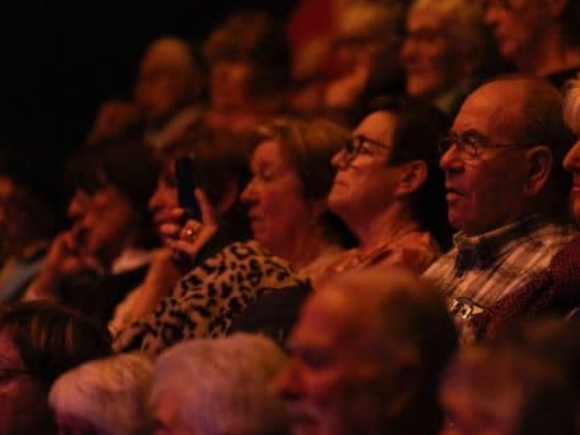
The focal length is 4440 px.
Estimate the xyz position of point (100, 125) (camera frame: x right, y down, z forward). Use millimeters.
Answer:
(-726, -353, 17031)

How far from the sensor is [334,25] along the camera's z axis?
17.4 meters

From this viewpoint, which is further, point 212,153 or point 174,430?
point 212,153

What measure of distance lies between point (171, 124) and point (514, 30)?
368 cm

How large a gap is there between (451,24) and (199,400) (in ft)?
19.3

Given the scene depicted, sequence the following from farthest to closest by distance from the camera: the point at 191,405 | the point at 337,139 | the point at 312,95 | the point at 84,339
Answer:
1. the point at 312,95
2. the point at 337,139
3. the point at 84,339
4. the point at 191,405

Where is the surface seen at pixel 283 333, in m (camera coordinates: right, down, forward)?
(-0.01, 0.25, 9.57)

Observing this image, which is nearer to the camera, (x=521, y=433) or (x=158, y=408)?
(x=521, y=433)

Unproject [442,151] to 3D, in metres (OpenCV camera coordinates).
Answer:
(0.37, -0.16, 10.65)

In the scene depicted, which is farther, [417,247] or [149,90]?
[149,90]

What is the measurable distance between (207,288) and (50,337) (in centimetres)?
71

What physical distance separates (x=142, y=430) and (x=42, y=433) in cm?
93

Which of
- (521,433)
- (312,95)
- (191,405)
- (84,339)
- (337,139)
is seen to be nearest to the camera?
(521,433)

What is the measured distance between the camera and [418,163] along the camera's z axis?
11.2 m

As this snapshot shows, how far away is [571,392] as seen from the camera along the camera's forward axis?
6.93 meters

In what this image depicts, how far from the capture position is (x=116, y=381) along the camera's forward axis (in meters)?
9.15

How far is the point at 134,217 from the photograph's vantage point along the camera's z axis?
43.8ft

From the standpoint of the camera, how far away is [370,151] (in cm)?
1118

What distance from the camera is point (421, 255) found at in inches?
430

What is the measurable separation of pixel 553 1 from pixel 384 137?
76.3 inches

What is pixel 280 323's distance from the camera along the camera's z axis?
381 inches

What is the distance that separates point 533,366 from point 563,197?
3.40 meters

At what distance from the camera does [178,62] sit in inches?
662
